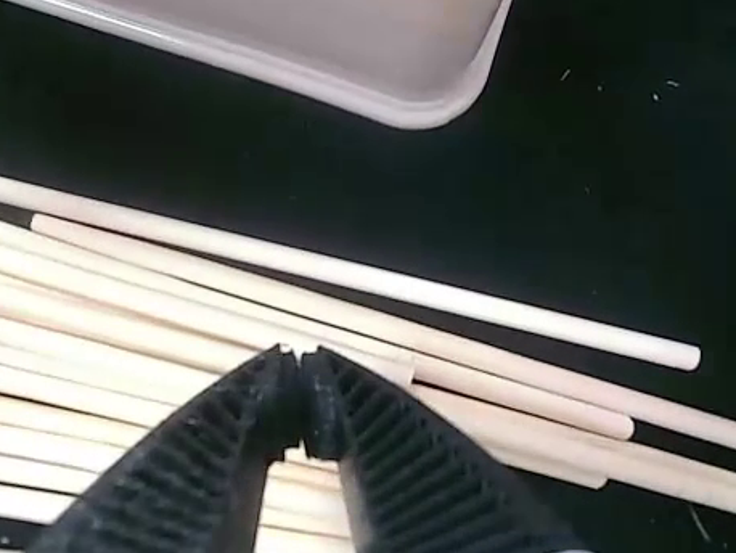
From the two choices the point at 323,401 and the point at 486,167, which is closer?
the point at 323,401

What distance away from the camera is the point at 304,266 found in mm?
159

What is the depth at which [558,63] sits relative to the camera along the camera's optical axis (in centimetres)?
17.6

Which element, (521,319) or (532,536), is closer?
(532,536)

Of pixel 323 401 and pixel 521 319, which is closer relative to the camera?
pixel 323 401

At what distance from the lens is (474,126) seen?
171mm

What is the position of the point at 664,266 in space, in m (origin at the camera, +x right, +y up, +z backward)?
(0.067, 0.002, -0.167)

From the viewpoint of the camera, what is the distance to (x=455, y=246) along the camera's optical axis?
165mm

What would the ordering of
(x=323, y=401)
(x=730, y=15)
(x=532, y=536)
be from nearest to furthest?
(x=532, y=536) → (x=323, y=401) → (x=730, y=15)

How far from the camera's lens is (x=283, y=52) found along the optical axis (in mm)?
160

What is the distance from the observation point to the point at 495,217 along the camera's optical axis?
16.7 cm

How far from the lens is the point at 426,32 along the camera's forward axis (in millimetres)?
136

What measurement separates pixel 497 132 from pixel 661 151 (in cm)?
3.9

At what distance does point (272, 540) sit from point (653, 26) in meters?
0.148

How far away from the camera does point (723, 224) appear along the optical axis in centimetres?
17.0

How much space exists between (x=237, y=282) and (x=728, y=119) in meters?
0.122

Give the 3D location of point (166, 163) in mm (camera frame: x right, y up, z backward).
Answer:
(-46, 26, -165)

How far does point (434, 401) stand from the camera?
0.507ft

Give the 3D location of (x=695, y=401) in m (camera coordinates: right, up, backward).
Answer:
(0.071, -0.027, -0.161)

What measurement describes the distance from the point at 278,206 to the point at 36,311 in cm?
5.6

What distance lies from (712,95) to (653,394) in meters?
0.074

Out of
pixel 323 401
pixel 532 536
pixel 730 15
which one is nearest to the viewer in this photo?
pixel 532 536

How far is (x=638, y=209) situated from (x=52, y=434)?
137 mm
